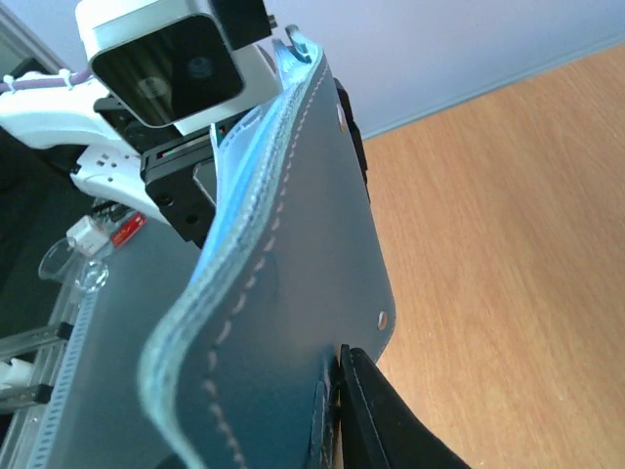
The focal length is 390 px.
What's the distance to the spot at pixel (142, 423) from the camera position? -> 54.8 cm.
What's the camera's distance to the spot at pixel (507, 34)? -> It's 60.7 cm away.
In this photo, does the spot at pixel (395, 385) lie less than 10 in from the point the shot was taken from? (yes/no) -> No
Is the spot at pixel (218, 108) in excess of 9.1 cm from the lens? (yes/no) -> Yes
